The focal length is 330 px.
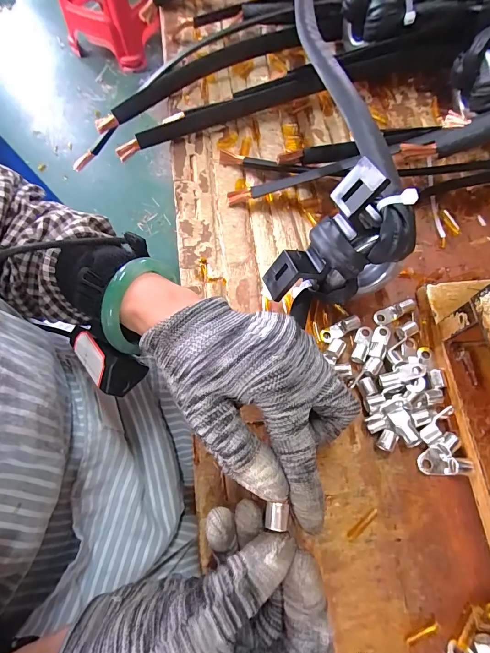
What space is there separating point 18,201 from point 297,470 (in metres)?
0.28

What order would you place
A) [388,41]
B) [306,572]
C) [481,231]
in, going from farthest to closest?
[388,41]
[481,231]
[306,572]

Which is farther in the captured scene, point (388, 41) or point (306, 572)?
point (388, 41)

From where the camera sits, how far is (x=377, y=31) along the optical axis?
0.33 metres

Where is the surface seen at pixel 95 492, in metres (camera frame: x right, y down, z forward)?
(-0.130, 0.144, 0.290)

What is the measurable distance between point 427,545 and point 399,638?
0.170 ft

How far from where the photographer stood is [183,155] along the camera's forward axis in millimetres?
331

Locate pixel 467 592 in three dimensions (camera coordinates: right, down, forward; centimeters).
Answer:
(13.3, 15.9, 20.0)

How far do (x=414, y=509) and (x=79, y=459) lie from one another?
25.6 cm

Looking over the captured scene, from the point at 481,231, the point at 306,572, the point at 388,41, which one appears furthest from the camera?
the point at 388,41

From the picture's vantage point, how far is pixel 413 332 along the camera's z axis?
0.25 meters

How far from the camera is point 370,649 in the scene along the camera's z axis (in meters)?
0.19

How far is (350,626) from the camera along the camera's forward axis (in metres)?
0.19

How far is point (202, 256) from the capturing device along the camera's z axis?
287 millimetres

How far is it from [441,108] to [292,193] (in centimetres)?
19.4

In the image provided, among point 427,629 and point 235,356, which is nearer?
point 235,356

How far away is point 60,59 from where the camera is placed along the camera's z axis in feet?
5.36

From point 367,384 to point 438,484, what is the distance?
0.253ft

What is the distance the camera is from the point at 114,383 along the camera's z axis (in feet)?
0.80

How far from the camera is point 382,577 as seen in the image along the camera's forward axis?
202mm

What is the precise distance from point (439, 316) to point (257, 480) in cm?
18.5

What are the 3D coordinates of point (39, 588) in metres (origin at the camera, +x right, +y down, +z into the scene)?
(-0.165, 0.210, 0.268)

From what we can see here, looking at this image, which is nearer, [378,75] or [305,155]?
[305,155]
